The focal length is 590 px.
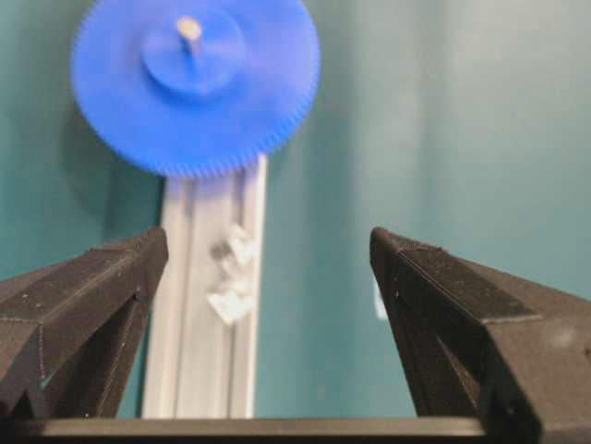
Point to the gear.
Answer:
[196,83]

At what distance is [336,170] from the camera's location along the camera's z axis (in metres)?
0.395

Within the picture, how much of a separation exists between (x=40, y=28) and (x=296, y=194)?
0.807ft

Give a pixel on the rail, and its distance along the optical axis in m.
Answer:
(199, 351), 0.352 m

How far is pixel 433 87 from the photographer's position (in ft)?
1.364

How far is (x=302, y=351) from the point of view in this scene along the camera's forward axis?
1.165 feet

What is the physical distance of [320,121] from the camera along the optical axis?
0.408 metres

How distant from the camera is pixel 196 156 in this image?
364mm

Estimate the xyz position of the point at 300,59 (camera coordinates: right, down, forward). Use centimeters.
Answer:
(1.0, -10.1, 37.4)

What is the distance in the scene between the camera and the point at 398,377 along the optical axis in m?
0.351

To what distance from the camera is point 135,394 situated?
361 millimetres

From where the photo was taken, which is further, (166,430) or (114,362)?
(114,362)

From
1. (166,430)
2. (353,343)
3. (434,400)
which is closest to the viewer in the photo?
(166,430)

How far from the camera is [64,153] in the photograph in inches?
16.36

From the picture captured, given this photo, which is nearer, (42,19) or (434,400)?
(434,400)

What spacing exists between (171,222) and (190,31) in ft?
0.389

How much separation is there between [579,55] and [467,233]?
0.166 metres

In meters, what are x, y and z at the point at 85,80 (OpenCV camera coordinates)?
(-0.127, -0.088, 0.375)

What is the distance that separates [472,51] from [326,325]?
0.743ft
